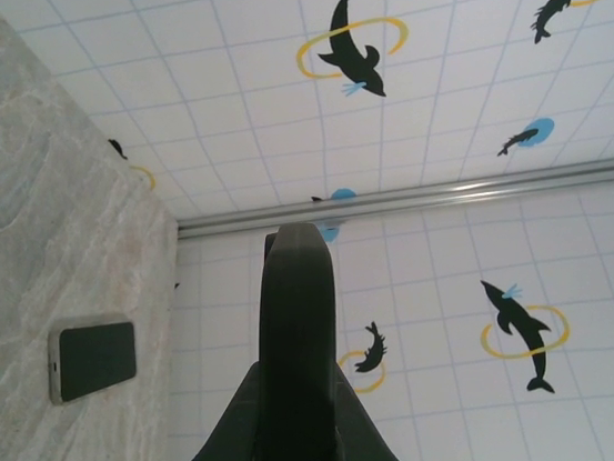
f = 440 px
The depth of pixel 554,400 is twenty-six inches.
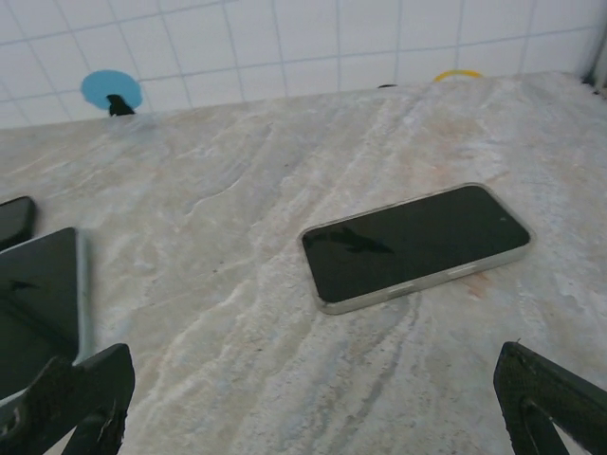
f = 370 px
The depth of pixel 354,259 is ten inches.
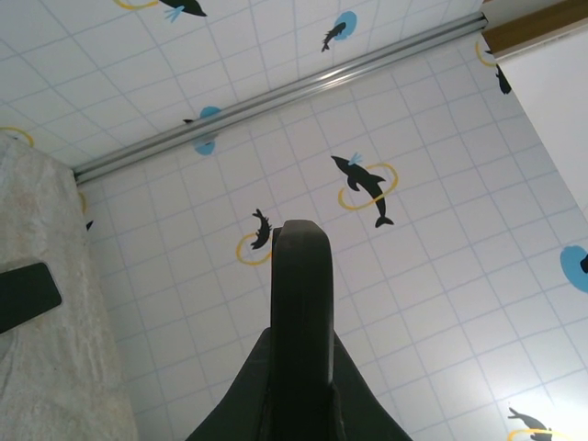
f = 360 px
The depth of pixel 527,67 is forty-seven inches.
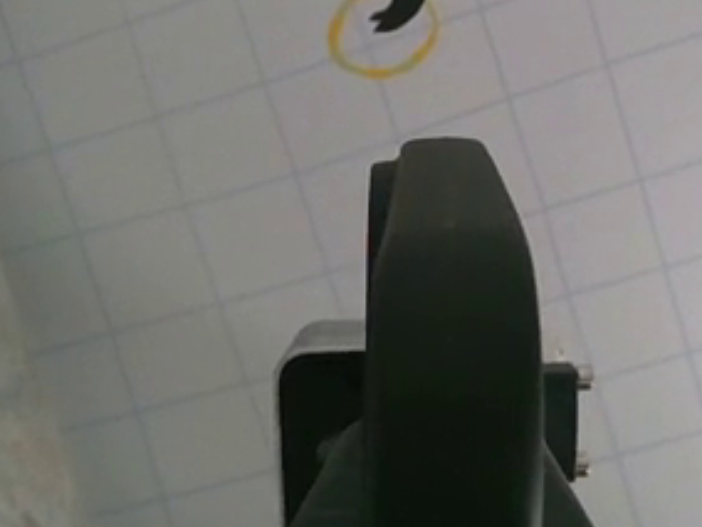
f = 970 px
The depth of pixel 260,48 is twenty-eight inches.
